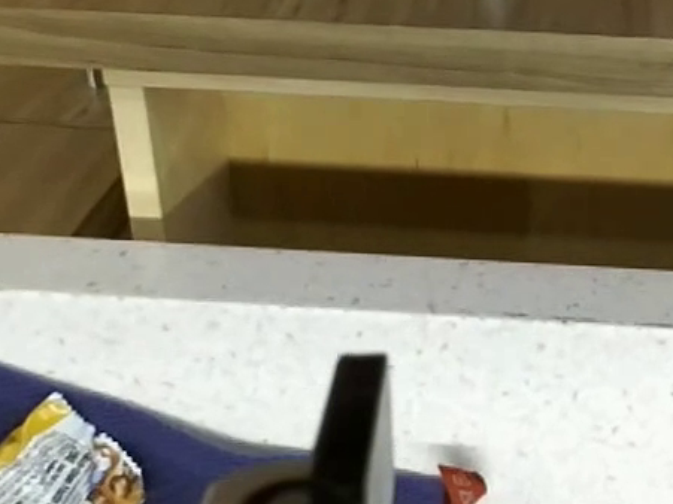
Pick the nearer of the pulled-out wood-grain drawer @ <649, 61> and pixel <558, 146>.
=> pulled-out wood-grain drawer @ <649, 61>
Can you tell me whether pixel <70, 143> or pixel <520, 470> is closer to the camera?
=> pixel <520, 470>
How far is pixel <600, 188> from me, looking through this camera, in cm?
=> 48.1
How far from the camera would you say pixel <35, 428> is, in cm?
=> 37.7
What is the depth value of pixel <526, 489>, in cm?
=> 37.6
Distance of pixel <336, 309> from the lens, in cm?
=> 35.4
